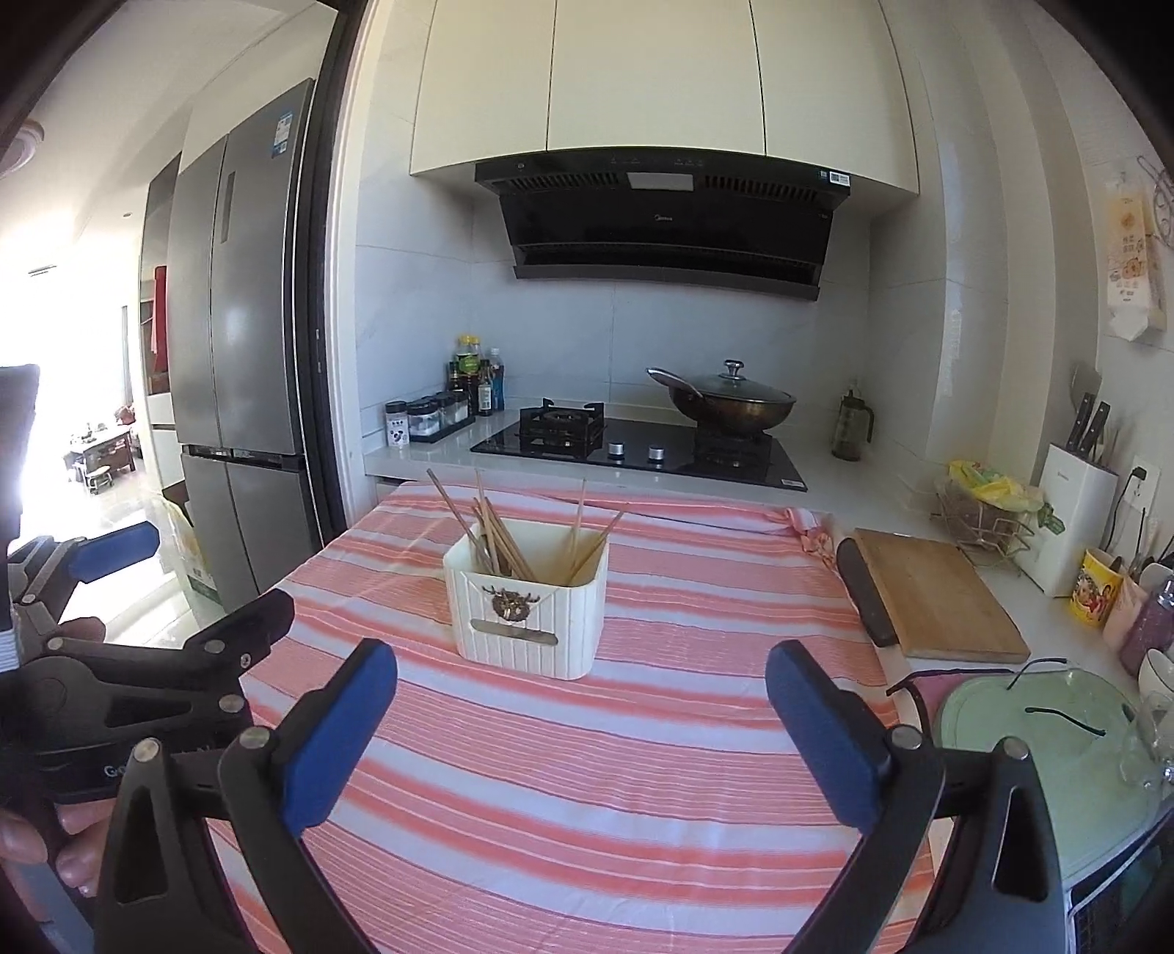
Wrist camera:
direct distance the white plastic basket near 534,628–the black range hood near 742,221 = 109.2 cm
